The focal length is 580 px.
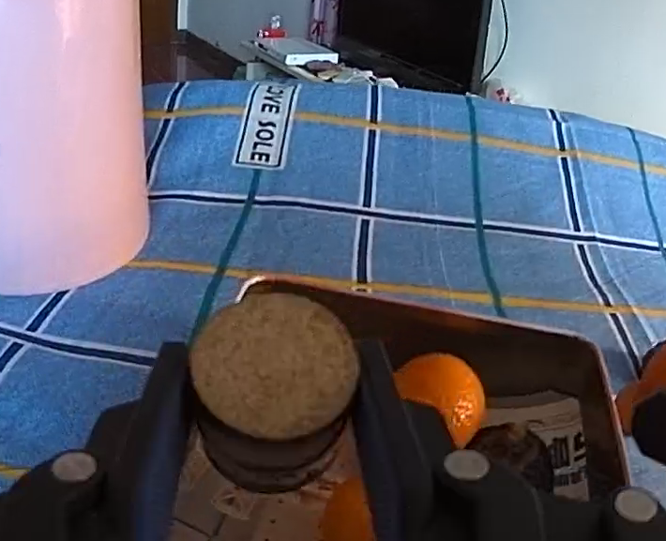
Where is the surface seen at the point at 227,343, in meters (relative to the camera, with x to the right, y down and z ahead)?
(-0.020, 0.014, 0.108)

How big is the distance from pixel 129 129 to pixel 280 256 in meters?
0.111

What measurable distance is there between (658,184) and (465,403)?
34.2cm

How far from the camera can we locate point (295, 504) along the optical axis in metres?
0.193

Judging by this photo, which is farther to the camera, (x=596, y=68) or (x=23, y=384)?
(x=596, y=68)

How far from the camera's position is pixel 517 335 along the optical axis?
226mm

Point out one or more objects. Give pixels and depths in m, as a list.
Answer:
- metal tray (594,373): 0.211 m
- blue plaid cloth (522,210): 0.394 m
- pink kettle (29,79): 0.222 m

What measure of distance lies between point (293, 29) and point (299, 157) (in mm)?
2602

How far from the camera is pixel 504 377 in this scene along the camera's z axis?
0.787ft

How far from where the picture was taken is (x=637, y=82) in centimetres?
130.1

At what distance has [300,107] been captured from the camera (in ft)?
1.360

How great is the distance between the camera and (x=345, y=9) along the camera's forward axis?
203.0cm

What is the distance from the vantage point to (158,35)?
402.6 cm

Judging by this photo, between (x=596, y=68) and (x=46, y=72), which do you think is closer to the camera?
(x=46, y=72)

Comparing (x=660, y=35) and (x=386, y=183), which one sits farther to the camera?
(x=660, y=35)

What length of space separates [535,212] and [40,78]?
328 mm

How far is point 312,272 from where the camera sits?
12.57 inches

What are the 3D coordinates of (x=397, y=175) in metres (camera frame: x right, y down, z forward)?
(0.046, -0.066, 0.397)
